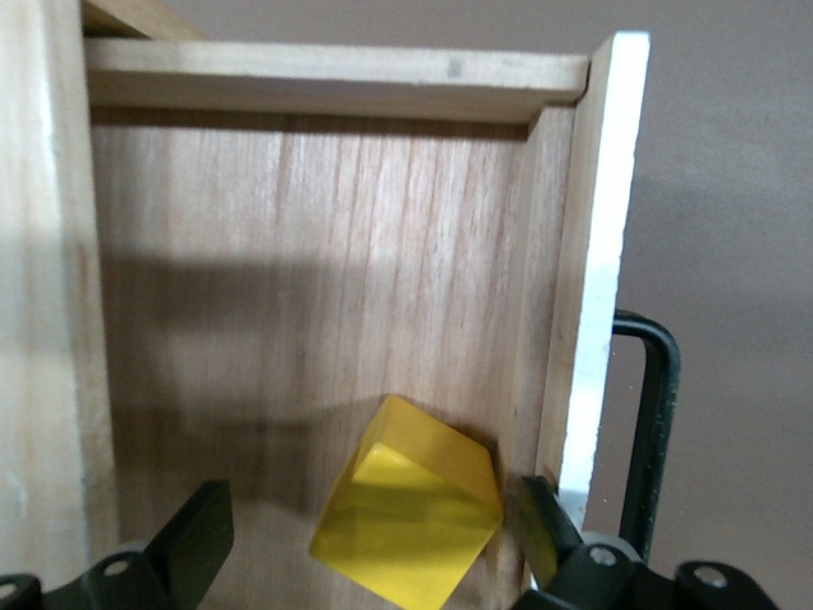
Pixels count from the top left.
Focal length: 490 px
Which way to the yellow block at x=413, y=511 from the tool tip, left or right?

right

